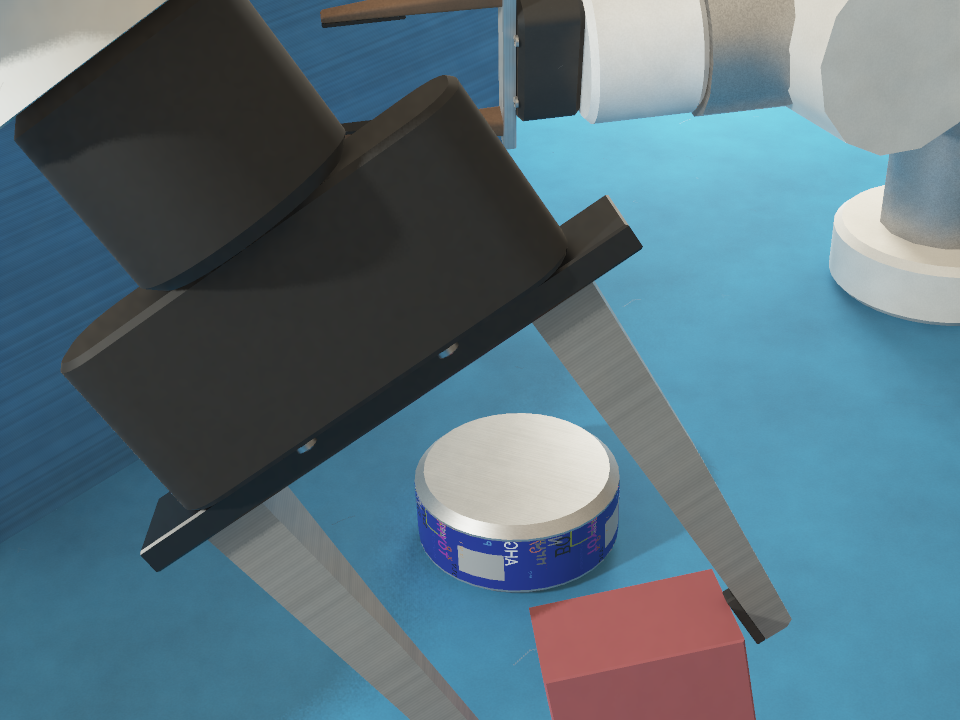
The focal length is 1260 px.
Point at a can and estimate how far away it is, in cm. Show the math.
Position in the image: (517, 502)
Endpoints: (416, 503), (618, 503)
Size in pixels = 618 - 416 = 202 px
True size: about 8.2 cm
Depth = focal length * true size / size in pixels = 1260 * 8.2 / 202 = 51.1 cm
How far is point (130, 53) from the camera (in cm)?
20.5
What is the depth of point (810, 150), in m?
0.874
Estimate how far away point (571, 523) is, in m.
0.491
